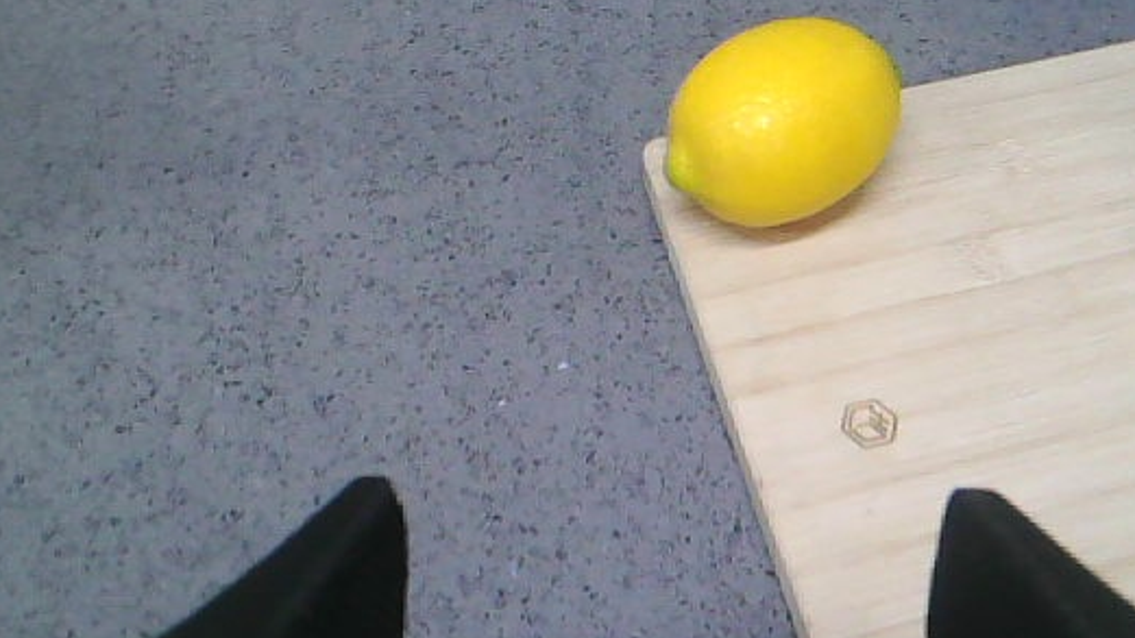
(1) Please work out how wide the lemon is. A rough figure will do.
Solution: 0.08 meters.
